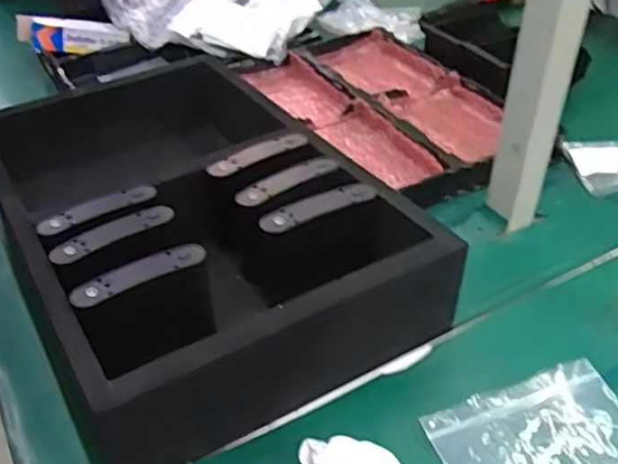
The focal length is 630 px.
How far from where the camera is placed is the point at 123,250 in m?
0.615

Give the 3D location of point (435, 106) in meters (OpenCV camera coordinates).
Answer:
(0.199, -0.197, 1.066)

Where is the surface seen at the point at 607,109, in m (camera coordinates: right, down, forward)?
(0.494, -0.197, 1.131)

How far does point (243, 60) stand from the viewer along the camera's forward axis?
46.46 inches

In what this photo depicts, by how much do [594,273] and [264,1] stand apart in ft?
2.623

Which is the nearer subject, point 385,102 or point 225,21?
point 385,102

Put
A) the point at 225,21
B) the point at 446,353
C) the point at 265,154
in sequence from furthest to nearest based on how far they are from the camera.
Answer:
the point at 225,21
the point at 265,154
the point at 446,353

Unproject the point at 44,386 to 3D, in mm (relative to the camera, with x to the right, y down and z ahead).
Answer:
(-275, 161, 615)

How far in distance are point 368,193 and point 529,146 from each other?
0.664 feet

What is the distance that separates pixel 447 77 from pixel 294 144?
0.444 m

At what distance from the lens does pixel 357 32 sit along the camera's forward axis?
1.281 m

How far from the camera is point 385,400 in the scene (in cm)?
59.4

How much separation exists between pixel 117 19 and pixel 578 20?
0.910m

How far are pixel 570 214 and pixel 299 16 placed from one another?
0.652 meters

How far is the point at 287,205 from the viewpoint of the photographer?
64.3 cm

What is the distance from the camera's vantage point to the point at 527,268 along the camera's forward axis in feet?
2.424

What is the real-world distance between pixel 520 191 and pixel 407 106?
1.158ft

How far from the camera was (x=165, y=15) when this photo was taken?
1.242 m

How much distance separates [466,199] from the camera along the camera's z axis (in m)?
0.845

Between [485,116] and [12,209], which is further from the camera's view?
[485,116]

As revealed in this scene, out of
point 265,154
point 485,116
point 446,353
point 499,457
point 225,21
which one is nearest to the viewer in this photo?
point 499,457

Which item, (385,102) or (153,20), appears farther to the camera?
(153,20)

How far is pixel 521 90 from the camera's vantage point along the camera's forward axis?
2.261 ft
